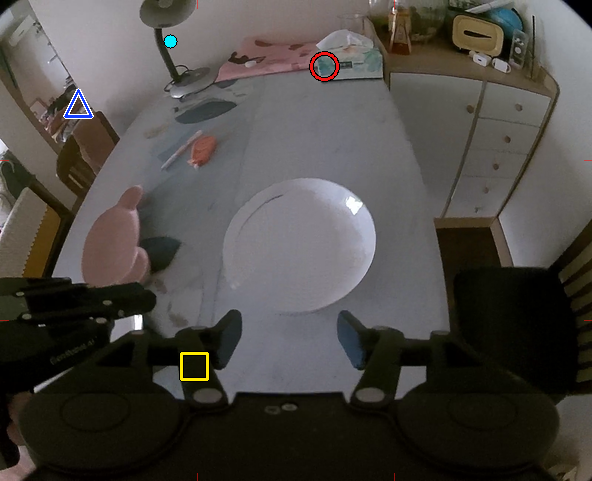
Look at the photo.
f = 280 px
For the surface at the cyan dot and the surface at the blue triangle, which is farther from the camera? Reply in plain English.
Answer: Out of the surface at the cyan dot and the surface at the blue triangle, the one further from the camera is the surface at the blue triangle.
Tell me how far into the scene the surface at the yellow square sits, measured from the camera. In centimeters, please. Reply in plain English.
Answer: The distance between the lens and the surface at the yellow square is 6.9 cm.
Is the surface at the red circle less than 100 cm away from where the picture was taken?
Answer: Yes
